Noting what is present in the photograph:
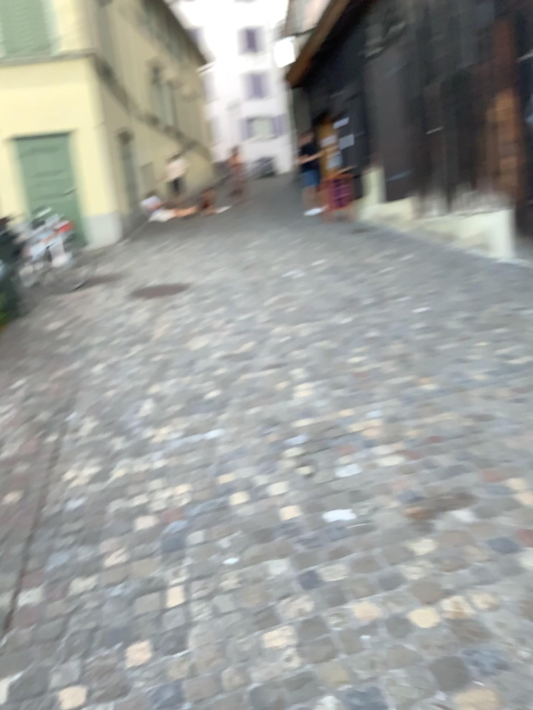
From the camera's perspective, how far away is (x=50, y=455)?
319 centimetres

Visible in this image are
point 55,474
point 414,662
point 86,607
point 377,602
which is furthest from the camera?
point 55,474

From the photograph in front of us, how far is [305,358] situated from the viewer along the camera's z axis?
4.25m

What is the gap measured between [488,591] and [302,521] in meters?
0.72

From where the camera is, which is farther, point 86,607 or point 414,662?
point 86,607

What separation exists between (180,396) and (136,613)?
6.36 ft

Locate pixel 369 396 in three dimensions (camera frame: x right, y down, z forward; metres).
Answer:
(0.60, 0.28, 3.44)

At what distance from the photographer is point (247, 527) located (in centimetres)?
231

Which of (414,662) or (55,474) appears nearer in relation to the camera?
(414,662)

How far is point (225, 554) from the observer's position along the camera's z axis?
216 cm

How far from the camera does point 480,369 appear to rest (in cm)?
364

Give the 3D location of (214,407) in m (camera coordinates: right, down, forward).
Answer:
(-0.31, 0.36, 3.54)

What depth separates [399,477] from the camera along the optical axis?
2529 millimetres

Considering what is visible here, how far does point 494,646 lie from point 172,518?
1.30 meters

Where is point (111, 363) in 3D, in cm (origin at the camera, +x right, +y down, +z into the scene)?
(-120, 13, 466)

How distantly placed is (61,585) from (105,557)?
18 centimetres

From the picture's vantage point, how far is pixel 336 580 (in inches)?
76.8

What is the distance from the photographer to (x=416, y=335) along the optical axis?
4.45 metres

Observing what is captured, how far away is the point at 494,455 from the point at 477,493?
0.34m

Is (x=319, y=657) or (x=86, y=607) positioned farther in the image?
(x=86, y=607)

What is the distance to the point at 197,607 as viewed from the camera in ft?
6.27

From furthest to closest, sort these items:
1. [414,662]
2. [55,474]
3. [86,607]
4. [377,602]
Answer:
[55,474]
[86,607]
[377,602]
[414,662]

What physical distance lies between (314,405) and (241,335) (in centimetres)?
169
